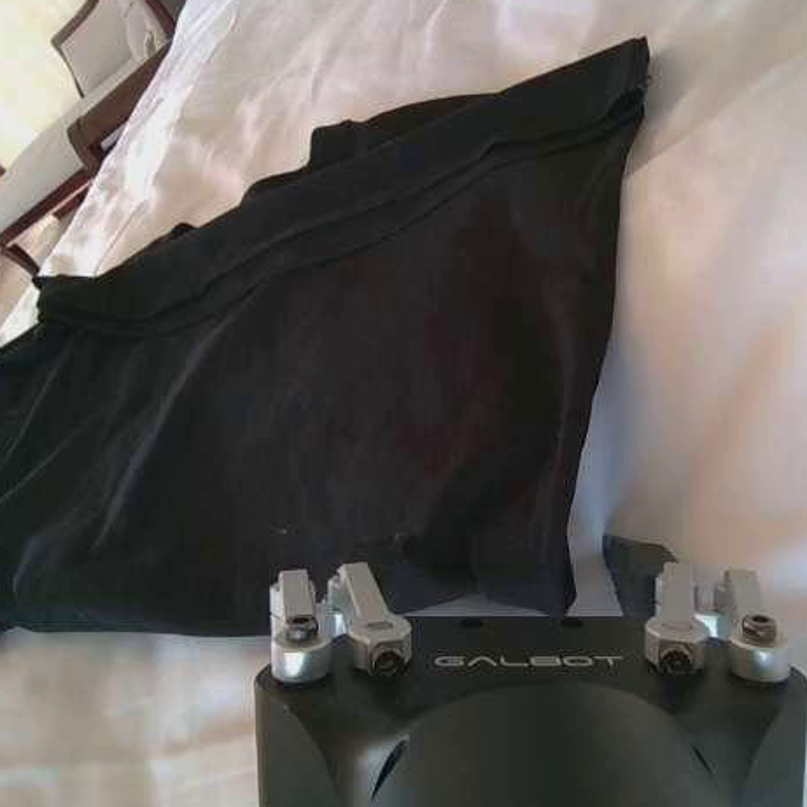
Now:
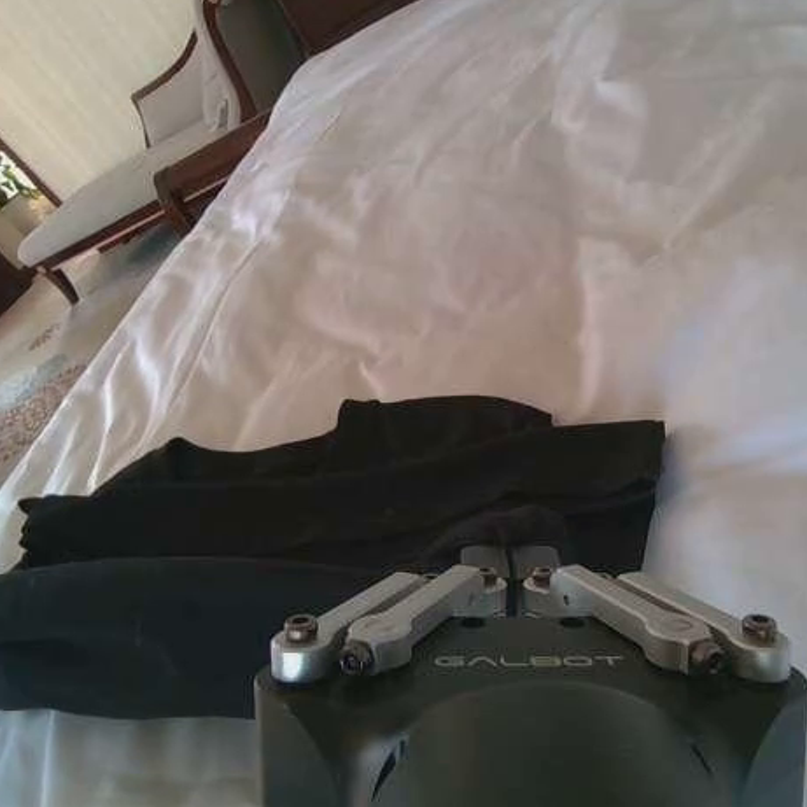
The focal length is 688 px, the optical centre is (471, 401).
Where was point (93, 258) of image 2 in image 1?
[51, 227]
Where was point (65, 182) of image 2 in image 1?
[7, 149]
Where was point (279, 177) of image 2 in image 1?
[168, 114]
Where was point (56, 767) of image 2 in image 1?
out of view
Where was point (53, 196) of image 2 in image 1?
out of view
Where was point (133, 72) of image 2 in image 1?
[48, 13]
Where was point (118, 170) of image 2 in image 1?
[55, 128]
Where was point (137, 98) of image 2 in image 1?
[58, 43]
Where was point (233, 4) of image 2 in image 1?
out of view
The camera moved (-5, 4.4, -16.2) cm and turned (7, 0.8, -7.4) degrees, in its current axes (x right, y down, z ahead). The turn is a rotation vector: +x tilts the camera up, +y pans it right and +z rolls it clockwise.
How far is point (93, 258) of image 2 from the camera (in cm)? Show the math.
Match in image 1: (51, 227)
Lens distortion: small
Corrected for the turn = (51, 227) rotated by (-7, -0.8, 7.4) degrees = (70, 261)
Parallax in x = 70 - 93 = -23 px
Pixels from centre = 70 - 471 = -401 px
Depth = (focal length · move right - pixels from centre · move ahead) / parallax = (688 · (-5) - (-401) · (-16.2)) / (-23) = (-3440 - 6496.2) / (-23) = -9936.2 / (-23) = 432.0 cm
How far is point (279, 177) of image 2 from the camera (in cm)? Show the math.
Match in image 1: (168, 114)
Lens distortion: small
Corrected for the turn = (168, 114) rotated by (-7, -0.8, 7.4) degrees = (203, 172)
Parallax in x = 203 - 279 = -76 px
Pixels from centre = 203 - 471 = -268 px
Depth = (focal length · move right - pixels from centre · move ahead) / parallax = (688 · (-5) - (-268) · (-16.2)) / (-76) = (-3440 - 4341.6) / (-76) = -7781.6 / (-76) = 102.4 cm
